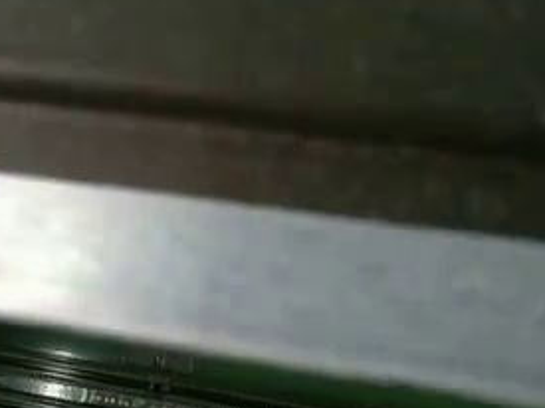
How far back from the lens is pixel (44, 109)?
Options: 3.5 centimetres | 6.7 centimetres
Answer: 3.5 centimetres
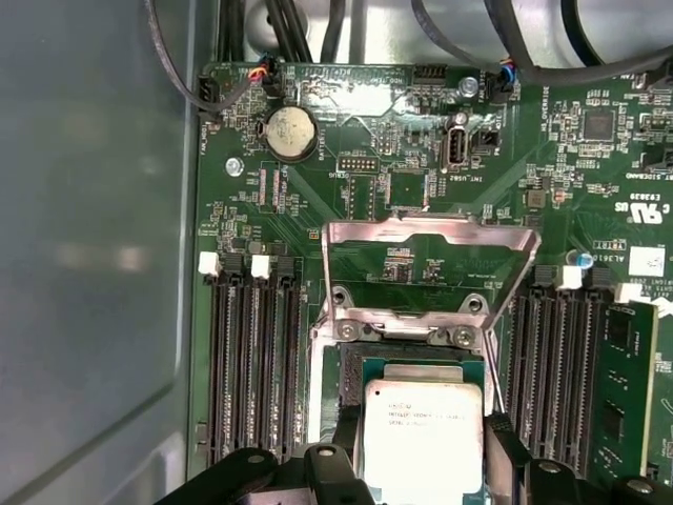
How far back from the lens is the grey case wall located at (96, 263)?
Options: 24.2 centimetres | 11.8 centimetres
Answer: 11.8 centimetres
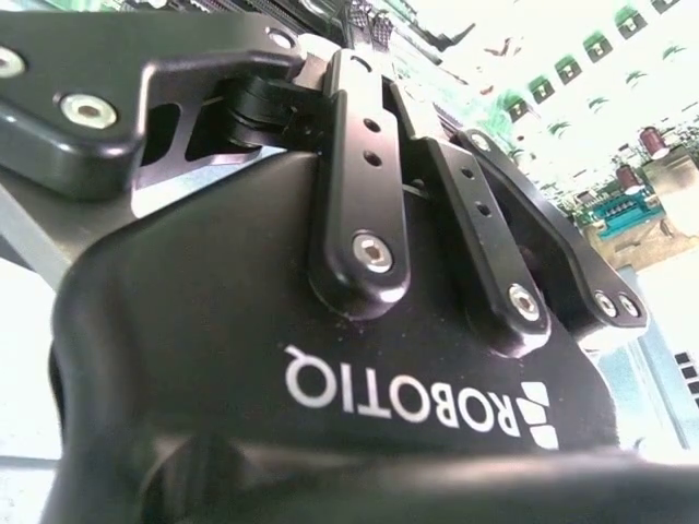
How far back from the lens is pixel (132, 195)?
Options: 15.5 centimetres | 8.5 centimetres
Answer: 8.5 centimetres
